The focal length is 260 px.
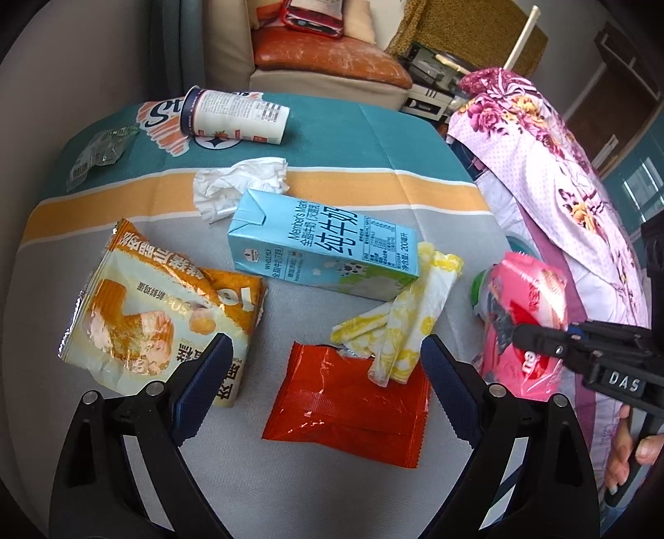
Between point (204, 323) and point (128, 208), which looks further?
point (128, 208)

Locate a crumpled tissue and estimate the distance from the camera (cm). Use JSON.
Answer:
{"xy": [236, 183], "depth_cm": 16.8}

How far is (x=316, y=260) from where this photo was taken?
15.2 cm

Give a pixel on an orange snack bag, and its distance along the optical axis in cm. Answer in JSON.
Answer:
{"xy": [162, 307], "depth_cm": 12.7}

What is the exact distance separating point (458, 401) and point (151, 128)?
1.186 feet

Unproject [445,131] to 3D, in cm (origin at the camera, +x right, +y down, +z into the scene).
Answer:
(38.7, -44.1, 66.1)

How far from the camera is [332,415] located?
130mm

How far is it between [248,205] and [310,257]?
5.0cm

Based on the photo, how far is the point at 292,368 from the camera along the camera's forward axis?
14.3 cm

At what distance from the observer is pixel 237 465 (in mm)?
118

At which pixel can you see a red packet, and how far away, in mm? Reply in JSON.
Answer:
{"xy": [352, 406], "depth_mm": 134}

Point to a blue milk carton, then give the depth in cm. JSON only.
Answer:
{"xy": [323, 253], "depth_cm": 14.5}

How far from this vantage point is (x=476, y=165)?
58.7 cm

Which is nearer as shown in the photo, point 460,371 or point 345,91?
point 460,371

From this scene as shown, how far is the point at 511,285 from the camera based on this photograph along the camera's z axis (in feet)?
0.437

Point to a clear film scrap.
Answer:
[99, 154]

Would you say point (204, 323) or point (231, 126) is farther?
point (231, 126)

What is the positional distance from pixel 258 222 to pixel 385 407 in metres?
0.138

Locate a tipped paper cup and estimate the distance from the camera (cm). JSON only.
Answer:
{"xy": [234, 116], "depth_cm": 20.2}

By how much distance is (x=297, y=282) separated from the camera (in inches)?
7.11

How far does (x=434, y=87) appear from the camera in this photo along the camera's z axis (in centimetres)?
109.1

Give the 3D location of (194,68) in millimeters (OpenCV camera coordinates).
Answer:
(-391, -600, 504)
